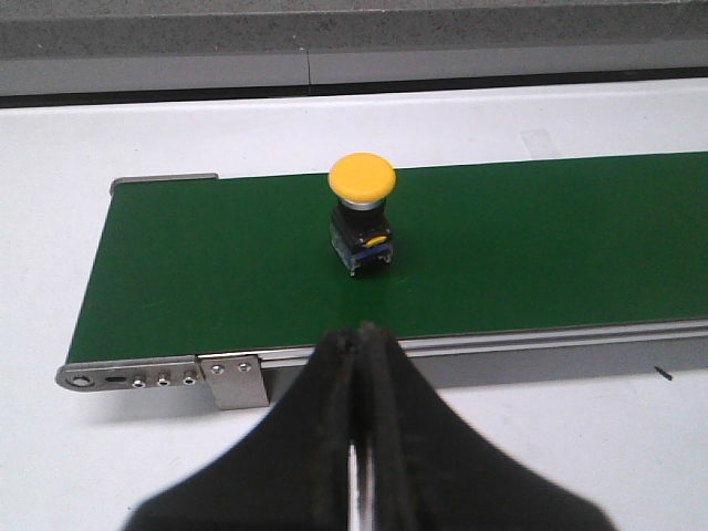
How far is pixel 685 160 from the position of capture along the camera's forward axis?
44.0cm

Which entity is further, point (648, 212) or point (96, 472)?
point (648, 212)

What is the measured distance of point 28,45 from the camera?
539 millimetres

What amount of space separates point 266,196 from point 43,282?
0.187 meters

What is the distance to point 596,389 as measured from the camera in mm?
382

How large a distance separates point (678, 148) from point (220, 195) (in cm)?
45.2

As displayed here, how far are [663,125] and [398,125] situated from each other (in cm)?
27.5

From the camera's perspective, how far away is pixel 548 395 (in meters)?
0.379

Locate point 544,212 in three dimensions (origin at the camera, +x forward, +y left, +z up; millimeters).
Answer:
(400, -139, 22)

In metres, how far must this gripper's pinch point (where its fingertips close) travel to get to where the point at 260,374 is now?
0.232

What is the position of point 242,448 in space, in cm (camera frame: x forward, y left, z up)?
(6.7, 1.4, -2.5)

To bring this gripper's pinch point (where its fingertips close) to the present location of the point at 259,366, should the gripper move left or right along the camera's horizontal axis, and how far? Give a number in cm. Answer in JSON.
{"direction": "left", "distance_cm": 5.7}

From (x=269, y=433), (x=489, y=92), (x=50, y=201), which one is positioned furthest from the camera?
(x=489, y=92)

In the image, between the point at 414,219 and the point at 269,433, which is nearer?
the point at 269,433

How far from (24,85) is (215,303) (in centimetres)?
40.1

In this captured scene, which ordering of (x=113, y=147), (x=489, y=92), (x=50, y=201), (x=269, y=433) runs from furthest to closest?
(x=489, y=92)
(x=113, y=147)
(x=50, y=201)
(x=269, y=433)

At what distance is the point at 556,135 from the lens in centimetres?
56.0

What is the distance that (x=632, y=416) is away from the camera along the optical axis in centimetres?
37.0

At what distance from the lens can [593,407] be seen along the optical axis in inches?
14.70

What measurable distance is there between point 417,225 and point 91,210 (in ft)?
0.954

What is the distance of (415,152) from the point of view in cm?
54.2

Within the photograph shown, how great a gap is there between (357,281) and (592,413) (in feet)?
0.597

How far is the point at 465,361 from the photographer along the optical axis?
1.303 ft

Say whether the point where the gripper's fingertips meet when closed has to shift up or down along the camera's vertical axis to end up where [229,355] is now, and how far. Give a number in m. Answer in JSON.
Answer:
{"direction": "down", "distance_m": 0.033}

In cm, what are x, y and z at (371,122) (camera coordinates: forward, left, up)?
(57.3, -1.7, 12.7)

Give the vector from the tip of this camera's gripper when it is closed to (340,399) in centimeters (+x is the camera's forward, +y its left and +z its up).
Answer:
(-3.5, 0.2, 1.0)

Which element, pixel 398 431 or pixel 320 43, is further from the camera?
pixel 320 43
